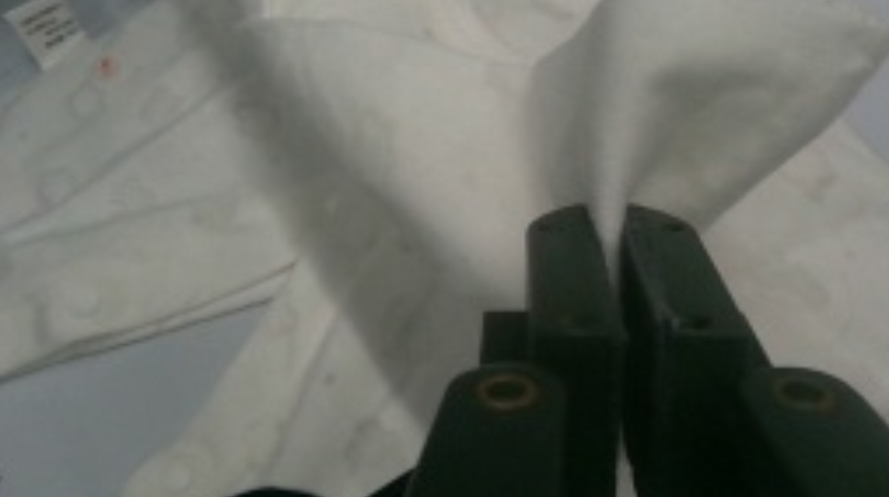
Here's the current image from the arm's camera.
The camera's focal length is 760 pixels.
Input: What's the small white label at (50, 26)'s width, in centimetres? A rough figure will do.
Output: 2cm.
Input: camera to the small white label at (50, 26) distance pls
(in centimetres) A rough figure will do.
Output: 27cm.
